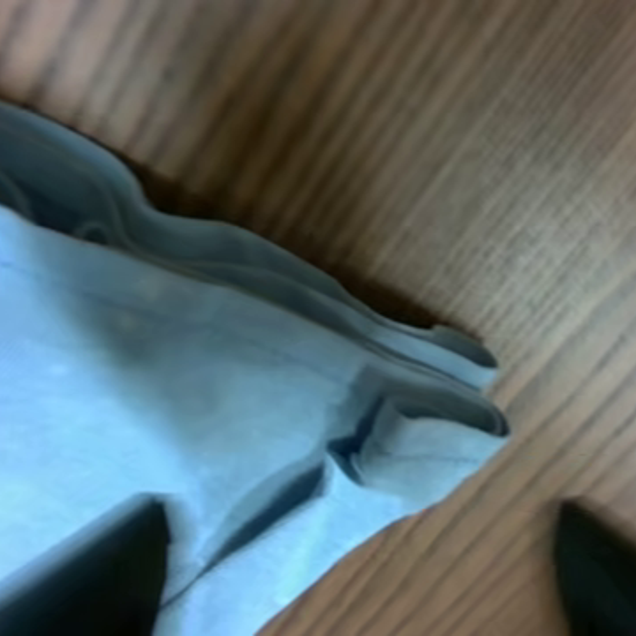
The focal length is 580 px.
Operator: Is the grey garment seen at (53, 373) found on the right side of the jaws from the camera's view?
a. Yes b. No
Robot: b
